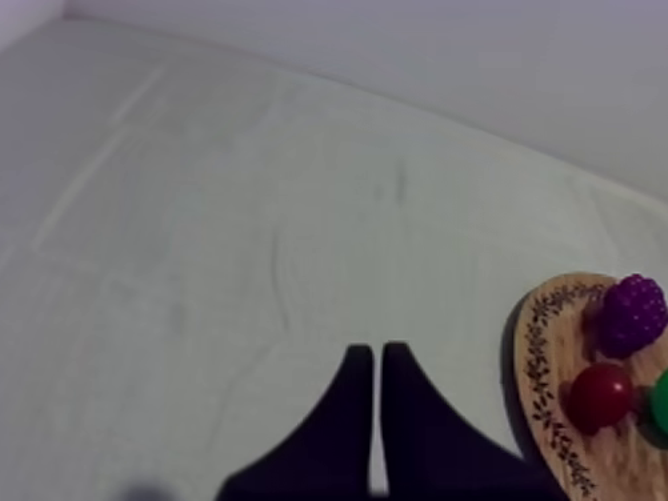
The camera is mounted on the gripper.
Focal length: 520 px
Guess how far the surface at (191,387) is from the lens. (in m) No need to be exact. 0.31 m, roughly.
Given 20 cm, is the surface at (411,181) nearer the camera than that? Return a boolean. False
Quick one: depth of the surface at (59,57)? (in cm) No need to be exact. It's about 56 cm away.
